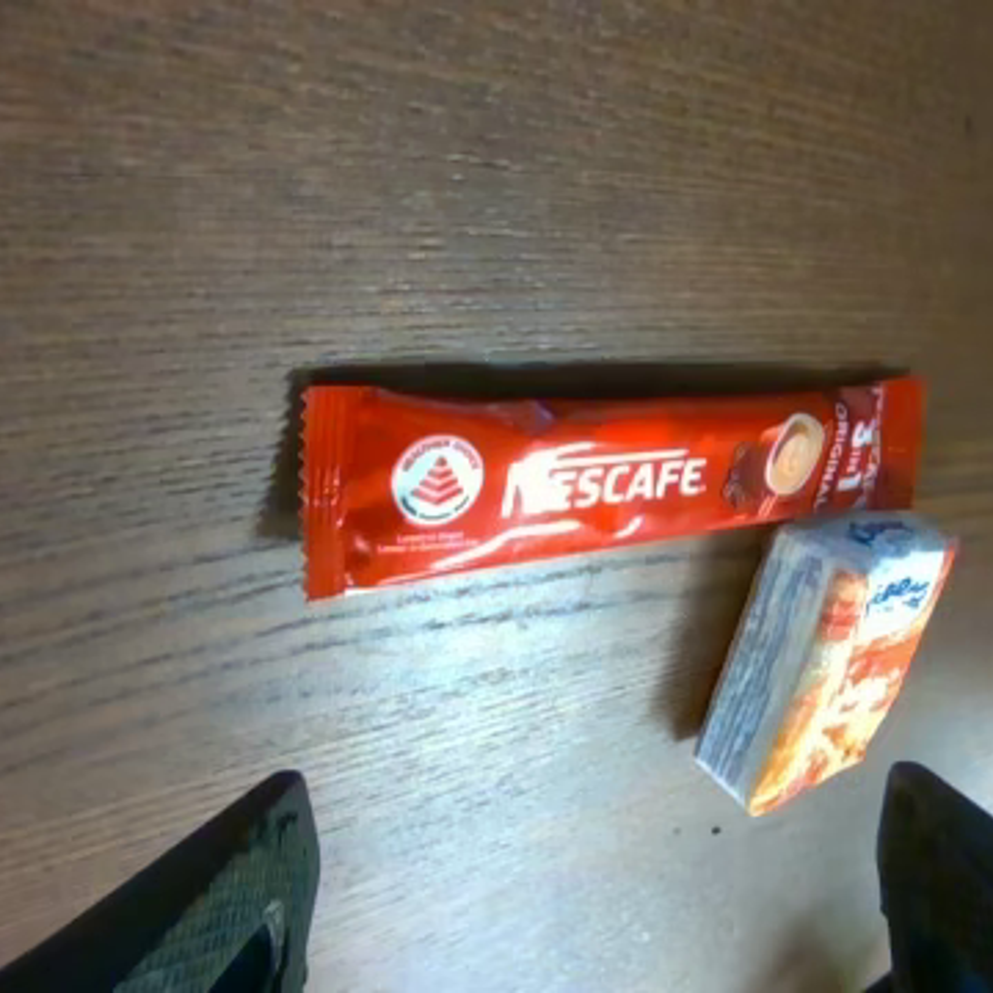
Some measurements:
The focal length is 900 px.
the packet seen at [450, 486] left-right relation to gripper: left
